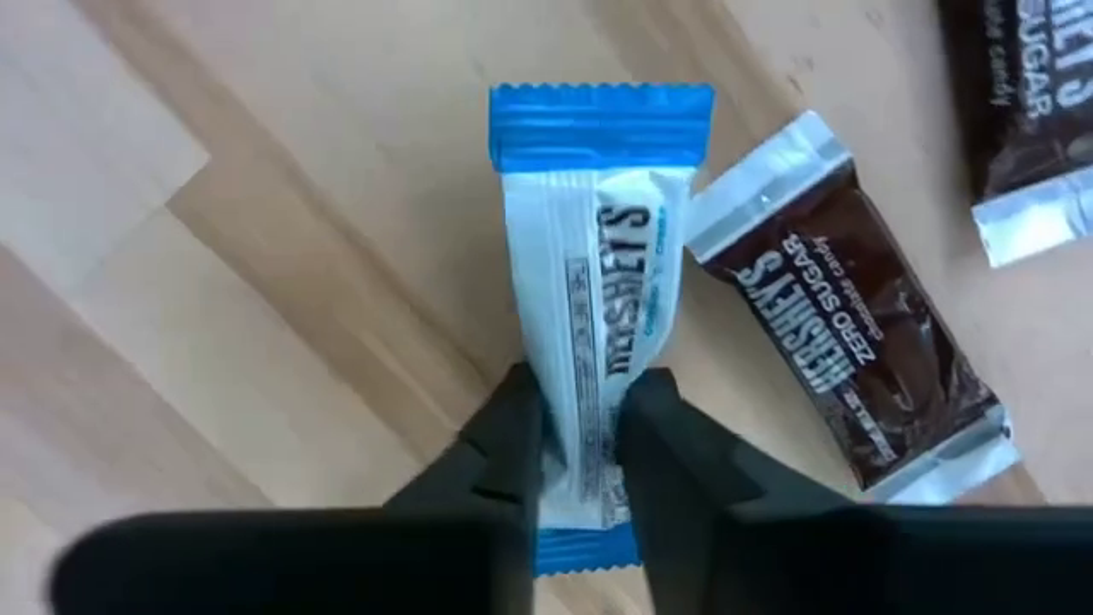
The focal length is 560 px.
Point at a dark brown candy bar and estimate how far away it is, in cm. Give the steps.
Position in the image: (788, 233)
Opposite edges: (795, 369), (917, 282)
Apparent span = √((917 - 795)² + (369 - 282)²) = 150 px
Real span ≈ 2.6 cm
Depth = focal length · real span / apparent span = 560 · 2.6 / 150 = 9.7 cm
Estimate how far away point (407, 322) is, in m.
0.10
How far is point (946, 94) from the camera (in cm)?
9.4
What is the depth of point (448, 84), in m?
0.09
